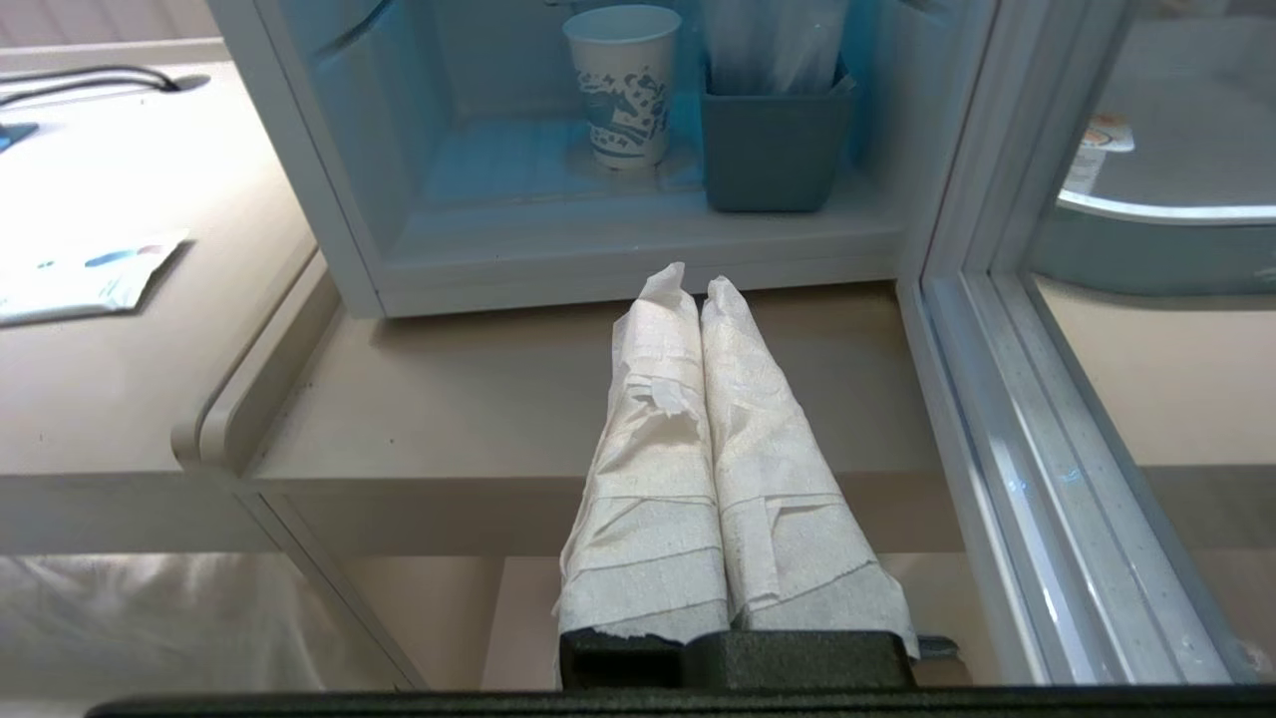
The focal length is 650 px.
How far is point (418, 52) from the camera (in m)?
0.456
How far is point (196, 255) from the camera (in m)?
0.514
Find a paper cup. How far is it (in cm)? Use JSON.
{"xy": [622, 36], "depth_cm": 41.9}
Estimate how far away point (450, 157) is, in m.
0.483
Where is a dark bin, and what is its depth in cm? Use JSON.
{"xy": [773, 133], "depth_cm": 36.2}
